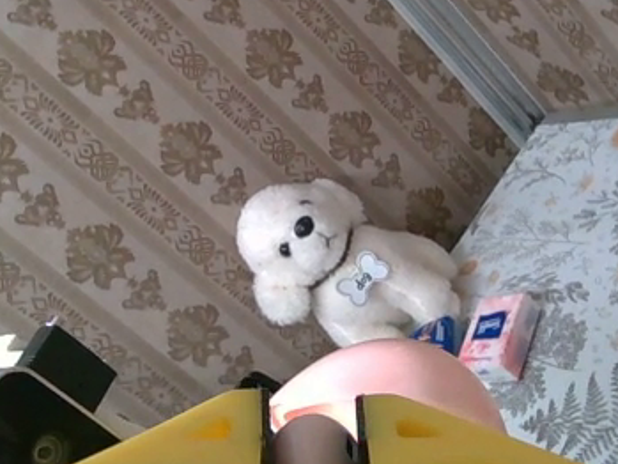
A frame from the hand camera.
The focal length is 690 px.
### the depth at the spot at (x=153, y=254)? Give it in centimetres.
72.1 cm

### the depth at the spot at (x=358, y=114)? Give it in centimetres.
80.6 cm

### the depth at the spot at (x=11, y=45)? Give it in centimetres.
64.7 cm

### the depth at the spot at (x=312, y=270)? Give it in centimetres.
68.5 cm

